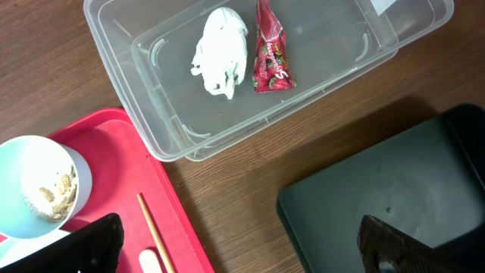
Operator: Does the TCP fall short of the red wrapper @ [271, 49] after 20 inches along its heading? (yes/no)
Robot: no
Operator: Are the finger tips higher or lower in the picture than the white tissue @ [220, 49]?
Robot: lower
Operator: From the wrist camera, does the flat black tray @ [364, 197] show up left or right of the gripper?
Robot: right
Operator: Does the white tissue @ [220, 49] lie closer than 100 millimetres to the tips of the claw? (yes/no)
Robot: no
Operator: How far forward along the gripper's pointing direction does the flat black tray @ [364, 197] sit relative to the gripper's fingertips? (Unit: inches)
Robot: 7.2 inches
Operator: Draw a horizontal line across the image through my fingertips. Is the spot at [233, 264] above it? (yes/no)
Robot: no
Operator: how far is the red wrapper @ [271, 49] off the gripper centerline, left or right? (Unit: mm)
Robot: right 38 millimetres
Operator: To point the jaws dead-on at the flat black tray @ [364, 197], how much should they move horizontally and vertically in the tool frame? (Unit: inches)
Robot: right 6.2 inches / down 5.2 inches
